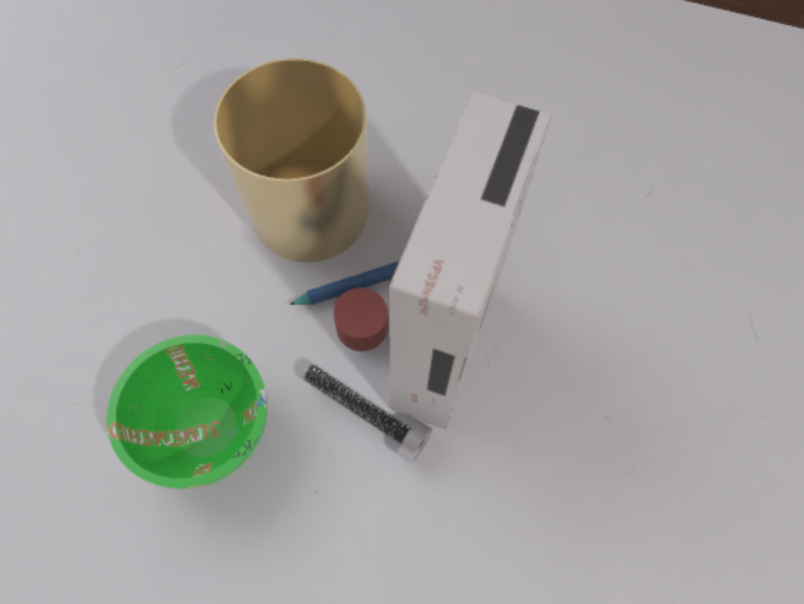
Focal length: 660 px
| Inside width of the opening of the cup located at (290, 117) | 7.9 centimeters |
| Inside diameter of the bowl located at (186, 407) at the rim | 7.4 centimeters |
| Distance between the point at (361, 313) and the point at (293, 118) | 13.1 centimeters |
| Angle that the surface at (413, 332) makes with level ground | 90 degrees |
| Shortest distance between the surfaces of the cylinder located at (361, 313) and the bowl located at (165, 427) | 5.4 centimeters |
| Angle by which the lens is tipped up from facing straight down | 25 degrees |
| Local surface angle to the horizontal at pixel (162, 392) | 56 degrees |
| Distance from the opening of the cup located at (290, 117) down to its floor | 8.4 centimeters |
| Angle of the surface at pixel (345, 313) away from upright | 90 degrees |
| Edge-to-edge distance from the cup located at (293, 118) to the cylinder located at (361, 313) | 3.6 centimeters |
